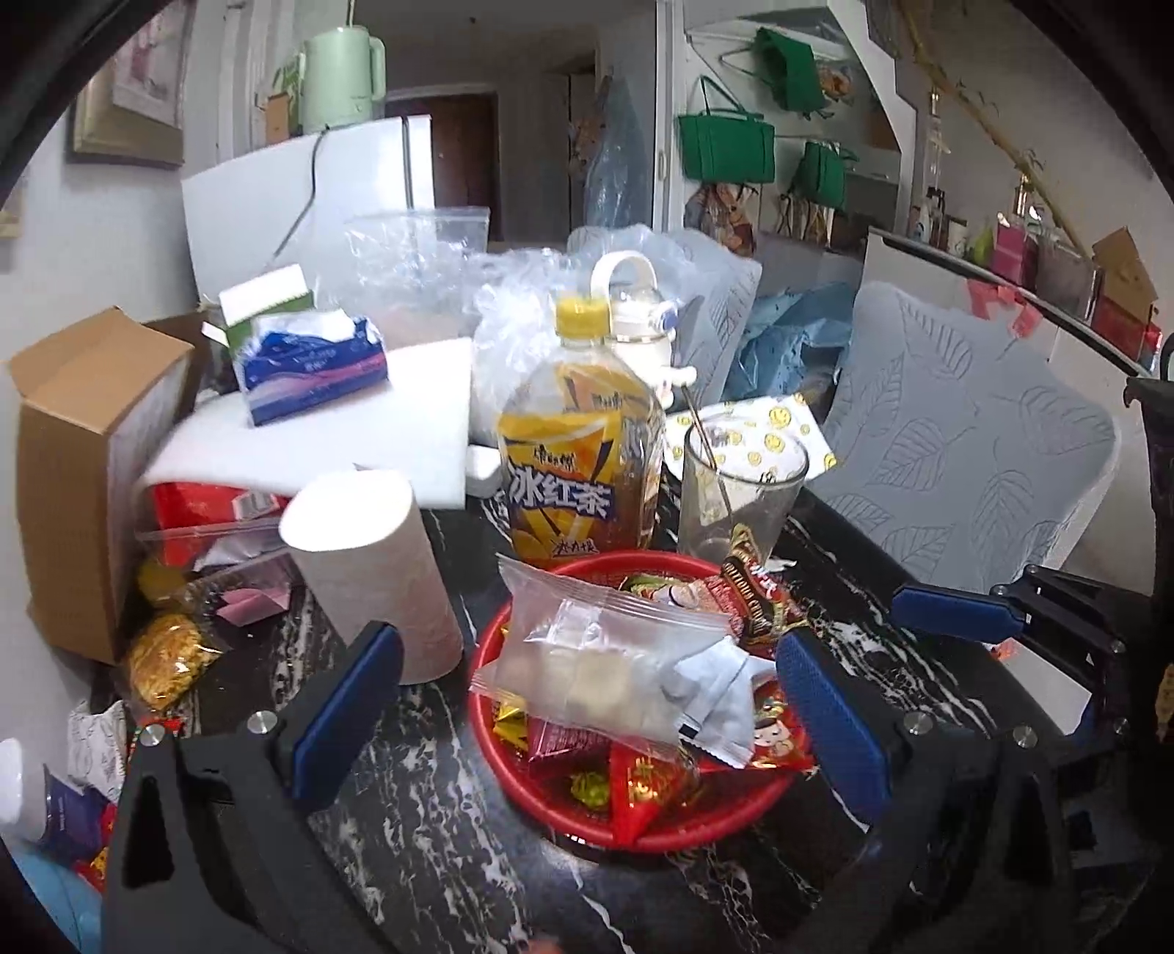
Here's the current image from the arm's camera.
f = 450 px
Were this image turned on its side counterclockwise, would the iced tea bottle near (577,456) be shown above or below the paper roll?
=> Above.
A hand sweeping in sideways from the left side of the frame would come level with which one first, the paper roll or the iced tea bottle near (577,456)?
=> The paper roll.
